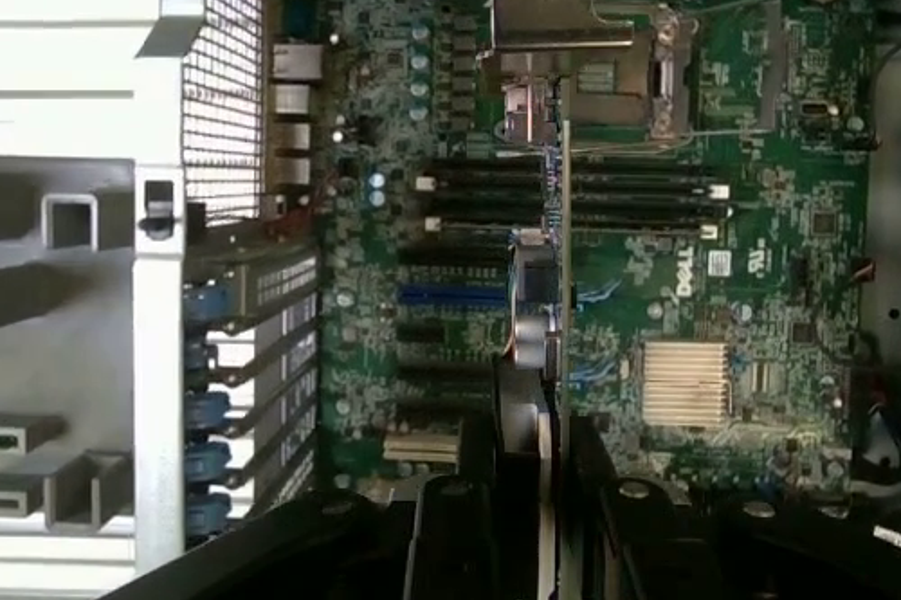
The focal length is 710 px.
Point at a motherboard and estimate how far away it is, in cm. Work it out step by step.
Pixel: (721, 143)
Endpoints: (281, 195), (865, 200)
Size in pixels = sqrt((865 - 281)**2 + (200 - 195)**2) = 584 px
Real size ~ 30.0 cm
Depth = focal length * real size / size in pixels = 710 * 30.0 / 584 = 36.5 cm
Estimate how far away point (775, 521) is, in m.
0.098
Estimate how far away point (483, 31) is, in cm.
36.7
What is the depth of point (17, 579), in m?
0.416
